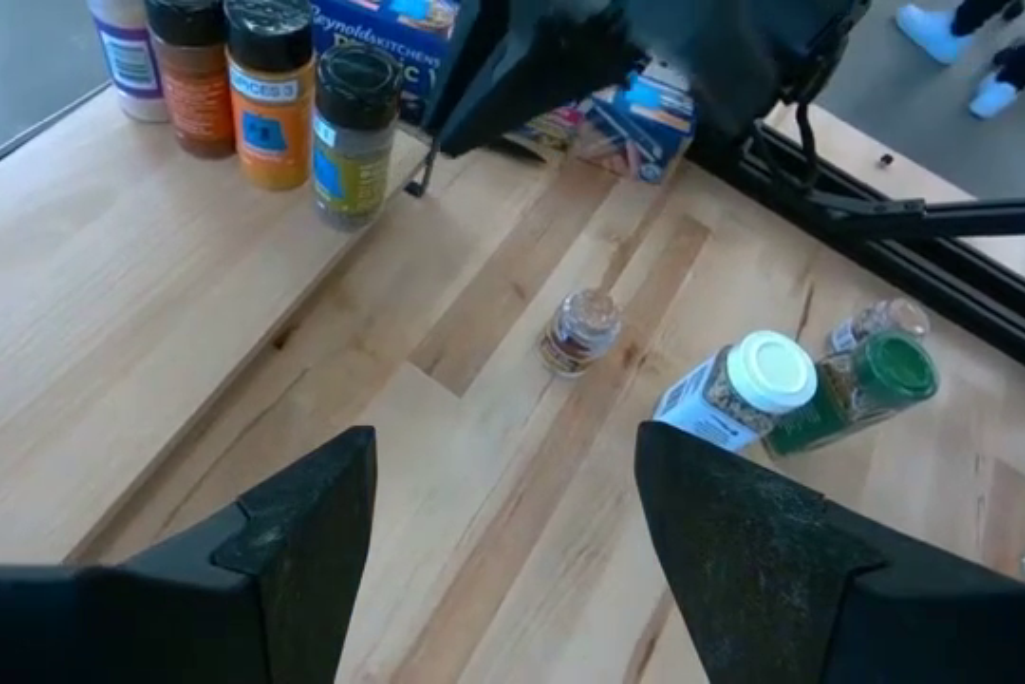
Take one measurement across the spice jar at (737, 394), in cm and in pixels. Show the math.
Real size ≈ 4.9 cm
Edges: (710, 360), (767, 432)
Size in pixels = √((767 − 710)² + (432 − 360)²) = 92 px
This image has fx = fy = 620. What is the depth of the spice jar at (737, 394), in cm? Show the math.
Depth = focal length × real size ÷ size in pixels = 620 × 4.9 ÷ 92 = 33.0 cm
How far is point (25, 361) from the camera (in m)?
0.315
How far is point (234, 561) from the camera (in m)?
0.061
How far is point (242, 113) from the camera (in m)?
0.343
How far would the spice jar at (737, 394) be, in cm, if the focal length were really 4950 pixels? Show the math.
Depth = focal length × real size ÷ size in pixels = 4950 × 4.9 ÷ 92 = 263.6 cm
